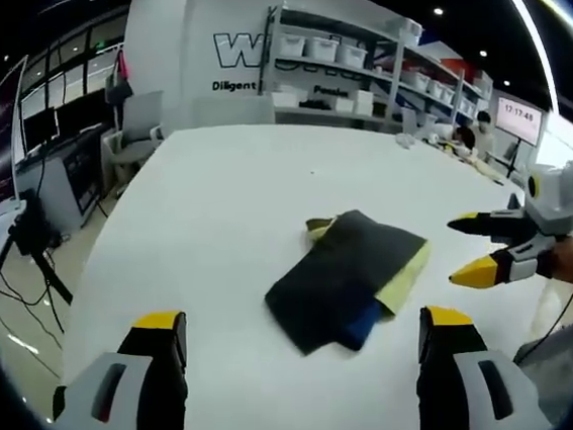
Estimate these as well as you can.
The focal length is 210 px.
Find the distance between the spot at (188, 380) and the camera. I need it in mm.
~147 millimetres
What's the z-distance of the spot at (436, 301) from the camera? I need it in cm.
~23.5 centimetres
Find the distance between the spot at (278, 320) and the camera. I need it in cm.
~21.7 centimetres
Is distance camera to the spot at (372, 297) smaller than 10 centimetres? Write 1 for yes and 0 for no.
0
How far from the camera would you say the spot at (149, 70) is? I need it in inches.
~59.9 inches
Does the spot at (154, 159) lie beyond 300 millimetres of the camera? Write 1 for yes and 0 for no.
1
